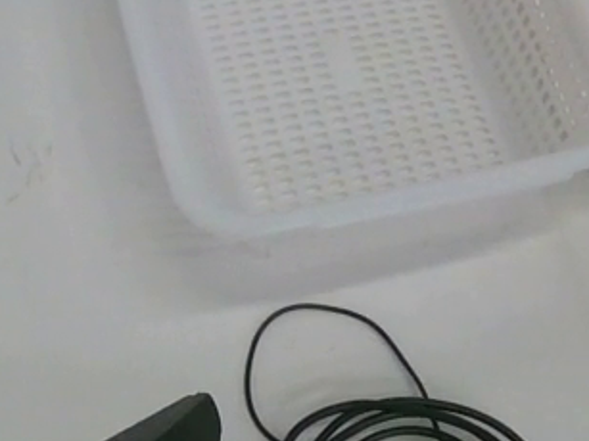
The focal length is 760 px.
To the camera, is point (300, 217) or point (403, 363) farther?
point (403, 363)

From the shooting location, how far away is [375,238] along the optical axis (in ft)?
1.590

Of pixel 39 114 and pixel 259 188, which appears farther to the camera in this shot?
pixel 39 114

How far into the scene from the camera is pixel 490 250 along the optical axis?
1.577 ft

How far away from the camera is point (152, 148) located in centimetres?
51.8

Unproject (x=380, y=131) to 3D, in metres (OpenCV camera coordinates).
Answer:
(0.059, -0.060, 0.521)

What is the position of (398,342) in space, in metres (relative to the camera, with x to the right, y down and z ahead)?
(0.062, 0.073, 0.450)

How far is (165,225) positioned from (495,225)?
8.30 inches

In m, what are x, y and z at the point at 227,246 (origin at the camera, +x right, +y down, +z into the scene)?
(-0.040, 0.017, 0.482)

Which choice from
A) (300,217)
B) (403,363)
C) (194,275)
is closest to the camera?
(300,217)

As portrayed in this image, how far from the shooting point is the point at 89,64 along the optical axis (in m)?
0.552

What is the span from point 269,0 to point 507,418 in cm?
34.2

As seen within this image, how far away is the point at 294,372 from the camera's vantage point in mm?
441

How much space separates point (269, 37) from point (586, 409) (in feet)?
1.094

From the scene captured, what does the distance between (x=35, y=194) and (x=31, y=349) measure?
0.103 m

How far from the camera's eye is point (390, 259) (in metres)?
0.477

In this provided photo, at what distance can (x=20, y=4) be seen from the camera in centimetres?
57.7

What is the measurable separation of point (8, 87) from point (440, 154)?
286 millimetres

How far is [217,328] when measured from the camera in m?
0.455

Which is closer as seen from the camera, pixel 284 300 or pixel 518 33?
pixel 284 300

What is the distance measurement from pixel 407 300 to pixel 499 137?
0.462ft

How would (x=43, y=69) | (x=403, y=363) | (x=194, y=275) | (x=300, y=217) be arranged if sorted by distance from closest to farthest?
(x=300, y=217)
(x=403, y=363)
(x=194, y=275)
(x=43, y=69)

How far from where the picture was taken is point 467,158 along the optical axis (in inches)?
20.11
